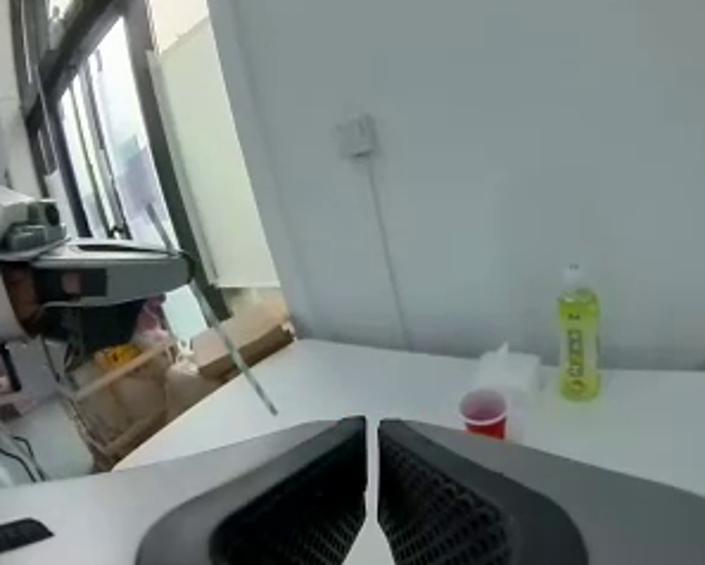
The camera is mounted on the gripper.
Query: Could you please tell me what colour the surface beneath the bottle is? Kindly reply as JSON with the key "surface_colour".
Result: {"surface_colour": "white"}
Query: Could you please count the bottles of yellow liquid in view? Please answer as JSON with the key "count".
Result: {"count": 1}
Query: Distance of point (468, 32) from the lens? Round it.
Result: Depth: 56 centimeters.
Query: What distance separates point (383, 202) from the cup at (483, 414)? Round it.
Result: roughly 50 centimeters
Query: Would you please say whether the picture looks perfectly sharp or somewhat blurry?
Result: The picture looks somewhat blurry, with soft detail.
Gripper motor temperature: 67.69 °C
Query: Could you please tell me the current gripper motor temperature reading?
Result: The gripper motor temperature reads 67.69 °C.
